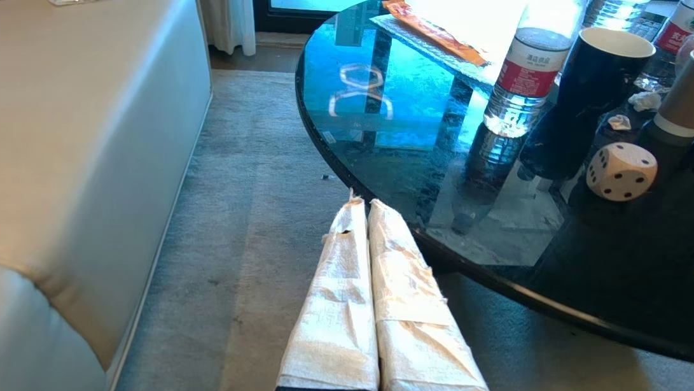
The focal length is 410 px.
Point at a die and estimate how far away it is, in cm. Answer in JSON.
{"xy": [621, 170], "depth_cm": 43.7}
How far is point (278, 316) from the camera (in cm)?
83.4
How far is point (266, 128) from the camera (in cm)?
125.9
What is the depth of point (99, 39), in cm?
66.0
